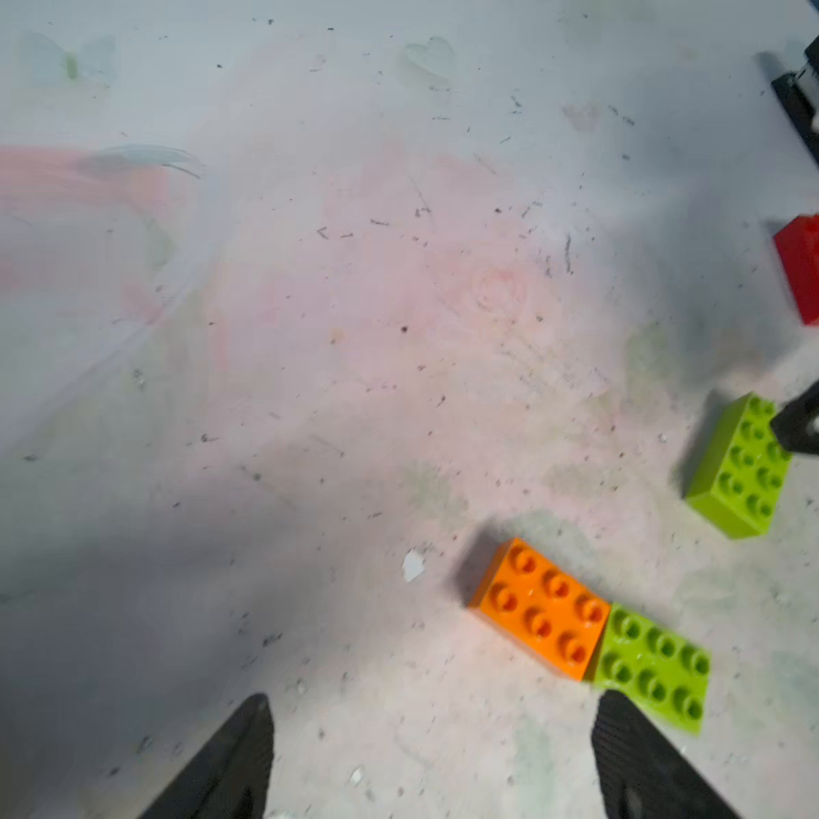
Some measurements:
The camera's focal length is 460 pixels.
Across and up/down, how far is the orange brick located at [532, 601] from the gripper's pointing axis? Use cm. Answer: It's 3.8 cm to the right and 4.6 cm down in the gripper's frame.
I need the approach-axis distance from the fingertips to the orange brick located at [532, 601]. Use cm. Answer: Around 7.1 cm to go.
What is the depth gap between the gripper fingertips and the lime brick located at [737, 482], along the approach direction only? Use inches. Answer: 4.7 in forward.
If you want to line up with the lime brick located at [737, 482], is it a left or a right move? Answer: Right for the lime brick located at [737, 482].
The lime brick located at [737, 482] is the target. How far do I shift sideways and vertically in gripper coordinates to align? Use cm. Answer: The alignment correction needed for the lime brick located at [737, 482] in the end effector's frame is 14.2 cm to the right and 2.6 cm down.
